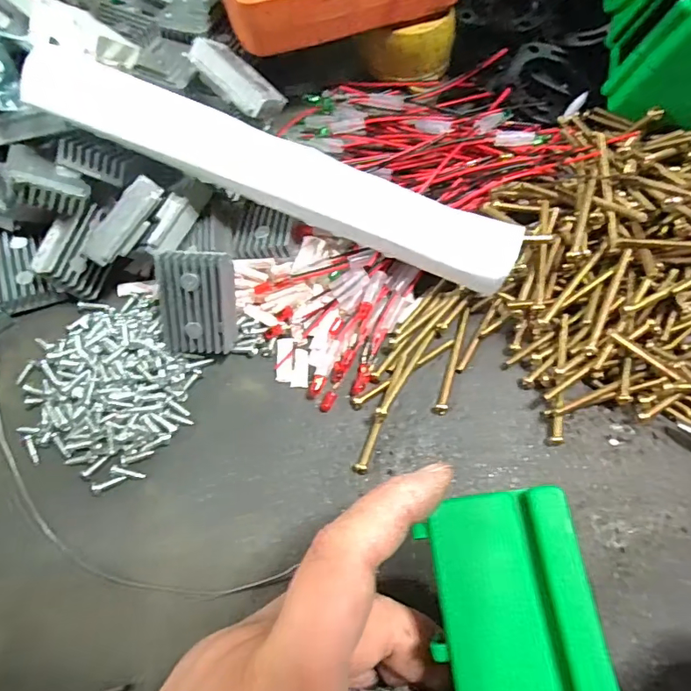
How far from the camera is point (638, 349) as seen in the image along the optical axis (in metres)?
0.210

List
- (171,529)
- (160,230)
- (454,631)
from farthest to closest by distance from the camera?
(160,230), (171,529), (454,631)

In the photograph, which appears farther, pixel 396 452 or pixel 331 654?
pixel 396 452

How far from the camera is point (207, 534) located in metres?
0.208

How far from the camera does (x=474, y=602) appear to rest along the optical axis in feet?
0.483

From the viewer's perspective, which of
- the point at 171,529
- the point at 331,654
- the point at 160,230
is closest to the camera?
the point at 331,654

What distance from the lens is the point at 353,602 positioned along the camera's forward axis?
12.6cm

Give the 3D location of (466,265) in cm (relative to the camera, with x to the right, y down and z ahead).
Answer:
(5.5, -3.7, 22.5)

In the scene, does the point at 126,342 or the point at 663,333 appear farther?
the point at 126,342

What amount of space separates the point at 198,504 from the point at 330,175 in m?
0.157

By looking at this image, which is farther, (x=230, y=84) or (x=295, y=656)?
(x=230, y=84)

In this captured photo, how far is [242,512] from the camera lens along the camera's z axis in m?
0.212

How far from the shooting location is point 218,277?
217mm

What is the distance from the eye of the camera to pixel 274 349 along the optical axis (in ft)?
0.787

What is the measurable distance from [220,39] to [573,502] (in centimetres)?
29.9

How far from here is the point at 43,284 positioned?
0.250 meters

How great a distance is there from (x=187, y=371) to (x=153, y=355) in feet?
0.058

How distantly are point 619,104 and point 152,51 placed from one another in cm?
24.2

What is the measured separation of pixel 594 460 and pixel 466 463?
53 mm

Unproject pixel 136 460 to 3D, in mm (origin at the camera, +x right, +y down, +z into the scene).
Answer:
(-93, 51, 219)

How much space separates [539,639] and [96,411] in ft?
0.650

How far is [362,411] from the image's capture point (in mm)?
227

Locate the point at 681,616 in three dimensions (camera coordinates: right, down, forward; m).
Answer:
(0.128, 0.103, 0.187)
